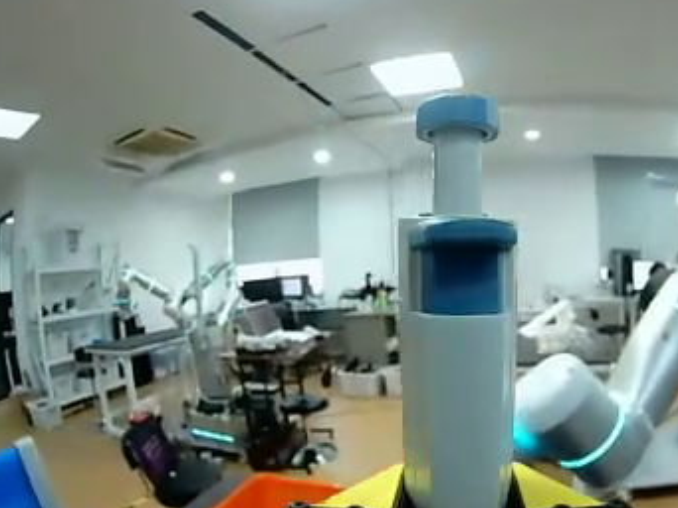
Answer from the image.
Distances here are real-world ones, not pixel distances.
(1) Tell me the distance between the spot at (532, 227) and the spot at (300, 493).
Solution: approx 486.8 cm
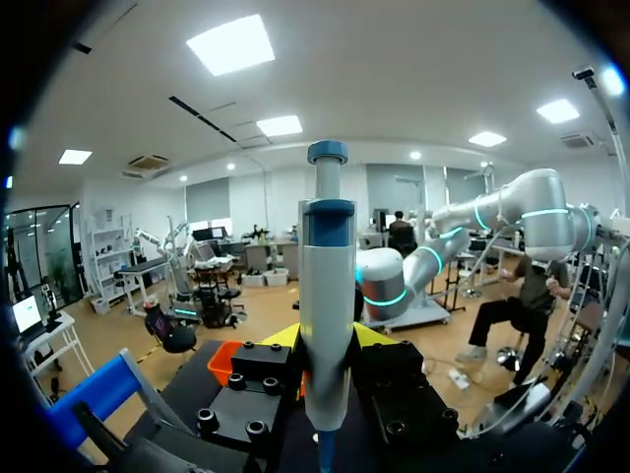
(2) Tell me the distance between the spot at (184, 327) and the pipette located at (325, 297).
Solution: approx 193.7 cm
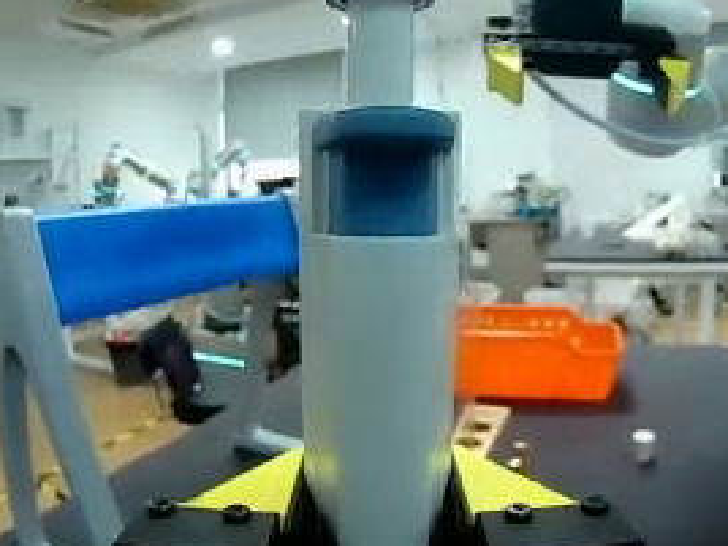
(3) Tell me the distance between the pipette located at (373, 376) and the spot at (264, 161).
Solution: approx 644.6 cm
